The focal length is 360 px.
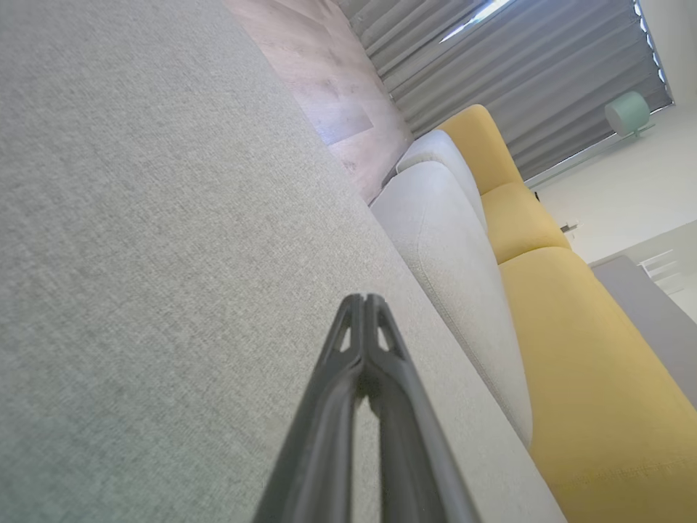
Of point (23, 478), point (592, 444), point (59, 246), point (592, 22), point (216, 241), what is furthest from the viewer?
point (592, 22)

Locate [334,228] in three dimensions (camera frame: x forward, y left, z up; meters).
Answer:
(0.293, 0.011, 0.027)

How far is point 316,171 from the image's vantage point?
1.066 feet

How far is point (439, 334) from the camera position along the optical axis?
15.67 inches

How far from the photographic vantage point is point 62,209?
0.428ft

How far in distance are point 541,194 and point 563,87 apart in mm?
999

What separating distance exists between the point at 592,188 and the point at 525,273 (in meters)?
1.499

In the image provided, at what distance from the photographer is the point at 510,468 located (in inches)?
14.56

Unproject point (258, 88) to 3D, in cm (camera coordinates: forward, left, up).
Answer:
(31.3, 7.8, 14.8)

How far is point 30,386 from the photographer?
0.337 ft

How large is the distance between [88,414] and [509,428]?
52.5cm

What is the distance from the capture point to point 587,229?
205.1cm

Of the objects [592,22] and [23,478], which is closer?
[23,478]

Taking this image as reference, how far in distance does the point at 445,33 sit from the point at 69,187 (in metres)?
3.685

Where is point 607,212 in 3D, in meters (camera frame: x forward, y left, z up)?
(2.069, -1.559, 0.297)

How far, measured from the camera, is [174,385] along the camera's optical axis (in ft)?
0.438

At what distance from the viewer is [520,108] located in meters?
3.184

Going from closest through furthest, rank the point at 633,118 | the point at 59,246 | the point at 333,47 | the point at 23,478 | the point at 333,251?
the point at 23,478
the point at 59,246
the point at 333,251
the point at 333,47
the point at 633,118

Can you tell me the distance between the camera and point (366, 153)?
186.7cm

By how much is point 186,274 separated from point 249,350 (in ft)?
0.146

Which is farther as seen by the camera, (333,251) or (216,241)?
(333,251)

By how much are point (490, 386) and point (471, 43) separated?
3.299m

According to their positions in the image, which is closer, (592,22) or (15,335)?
(15,335)
